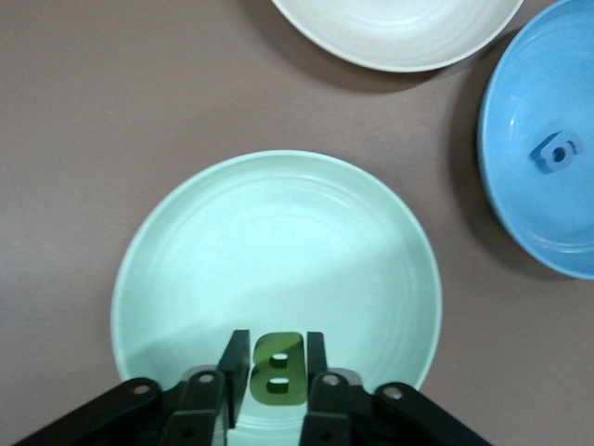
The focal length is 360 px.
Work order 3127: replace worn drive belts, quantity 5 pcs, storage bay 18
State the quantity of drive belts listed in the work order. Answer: The work order lists 5 pcs of drive belts.
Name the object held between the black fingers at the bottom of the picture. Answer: A green letter B
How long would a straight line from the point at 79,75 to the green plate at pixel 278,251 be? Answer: 16.3cm
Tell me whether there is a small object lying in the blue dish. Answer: Yes, a small blue object is lying in the blue dish.
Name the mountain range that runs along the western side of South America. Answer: The Andes run along the western side of South America.
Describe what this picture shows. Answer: A black gripper holds a green letter B over a pale green plate, with a white dish and a blue dish holding a small blue piece nearby on a grey-brown surface.
